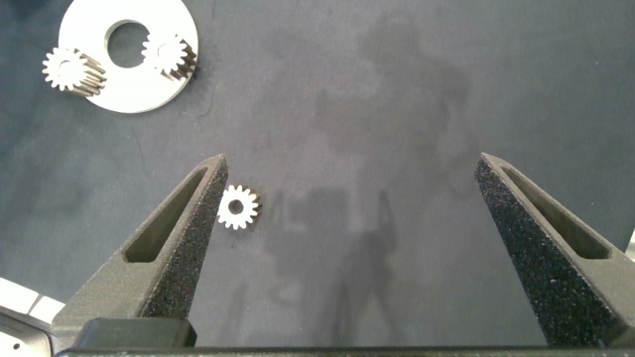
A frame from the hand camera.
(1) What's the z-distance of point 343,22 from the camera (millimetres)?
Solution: 329
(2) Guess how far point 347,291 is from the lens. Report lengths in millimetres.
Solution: 326
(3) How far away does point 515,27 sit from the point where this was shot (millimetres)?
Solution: 330
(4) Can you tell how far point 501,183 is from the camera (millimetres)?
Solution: 105
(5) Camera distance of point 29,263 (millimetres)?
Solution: 326
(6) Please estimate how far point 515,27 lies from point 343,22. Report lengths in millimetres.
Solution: 177
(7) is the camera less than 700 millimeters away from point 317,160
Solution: yes
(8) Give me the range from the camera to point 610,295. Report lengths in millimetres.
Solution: 67
